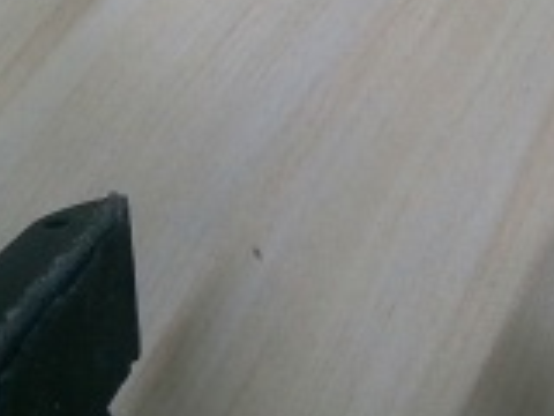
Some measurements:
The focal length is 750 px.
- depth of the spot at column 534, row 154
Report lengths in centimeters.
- Its depth is about 13 centimeters.
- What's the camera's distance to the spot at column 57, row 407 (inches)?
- Maybe 3 inches.
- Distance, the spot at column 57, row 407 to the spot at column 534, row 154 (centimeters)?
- About 9 centimeters.
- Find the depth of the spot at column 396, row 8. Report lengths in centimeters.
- About 14 centimeters from the camera.
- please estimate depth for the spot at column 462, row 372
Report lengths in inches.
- I'd say 5 inches.
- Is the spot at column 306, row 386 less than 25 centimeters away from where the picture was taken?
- yes
